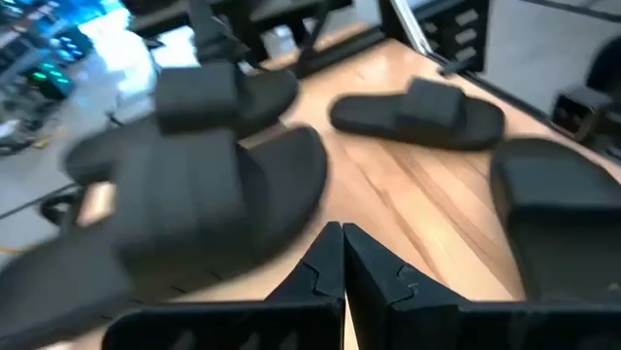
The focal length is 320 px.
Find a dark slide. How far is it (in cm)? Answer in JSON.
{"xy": [208, 218], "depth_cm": 18.9}
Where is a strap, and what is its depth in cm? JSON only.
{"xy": [432, 108], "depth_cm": 41.3}
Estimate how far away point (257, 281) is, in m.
0.370
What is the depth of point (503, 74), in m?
1.785
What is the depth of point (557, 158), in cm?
30.4
